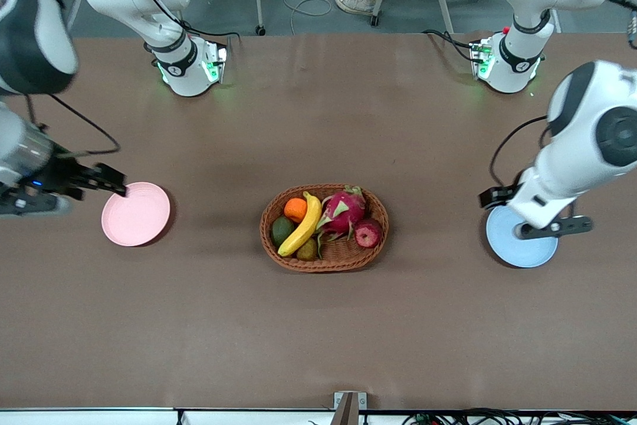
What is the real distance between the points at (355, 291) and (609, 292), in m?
0.682
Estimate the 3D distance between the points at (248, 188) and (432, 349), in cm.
69.2
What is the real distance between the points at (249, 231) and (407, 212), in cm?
46.5
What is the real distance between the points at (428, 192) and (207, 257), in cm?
66.7
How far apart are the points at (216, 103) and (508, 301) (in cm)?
107.5
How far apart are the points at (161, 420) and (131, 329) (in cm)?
24.5
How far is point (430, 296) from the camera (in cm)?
105.4
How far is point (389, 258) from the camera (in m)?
1.097
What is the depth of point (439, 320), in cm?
103.0
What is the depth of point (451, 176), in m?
1.177
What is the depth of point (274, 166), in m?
1.199
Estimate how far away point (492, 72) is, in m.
1.257
